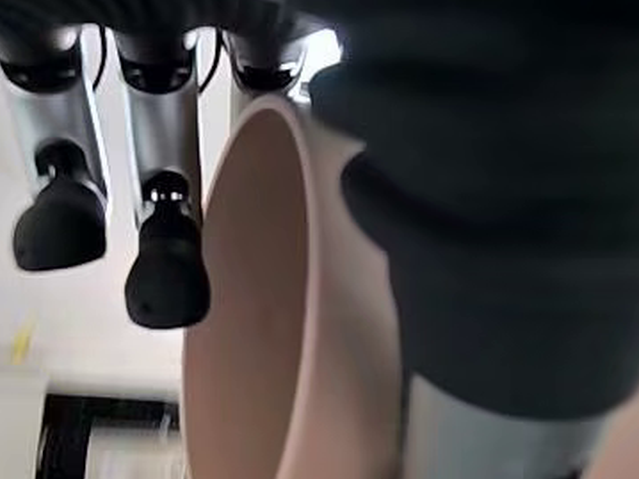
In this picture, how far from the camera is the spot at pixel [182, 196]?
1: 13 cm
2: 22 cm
1: 13 cm

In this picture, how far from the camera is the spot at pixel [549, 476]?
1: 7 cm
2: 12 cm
1: 7 cm

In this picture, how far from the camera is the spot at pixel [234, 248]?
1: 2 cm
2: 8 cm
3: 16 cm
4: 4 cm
3: 16 cm

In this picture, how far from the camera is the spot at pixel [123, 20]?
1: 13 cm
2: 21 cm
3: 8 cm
3: 8 cm

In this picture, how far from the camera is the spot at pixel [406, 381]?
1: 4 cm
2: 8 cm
2: 8 cm

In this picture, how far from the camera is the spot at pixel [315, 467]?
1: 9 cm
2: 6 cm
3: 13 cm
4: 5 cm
1: 9 cm

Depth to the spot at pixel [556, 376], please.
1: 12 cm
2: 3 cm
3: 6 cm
3: 6 cm

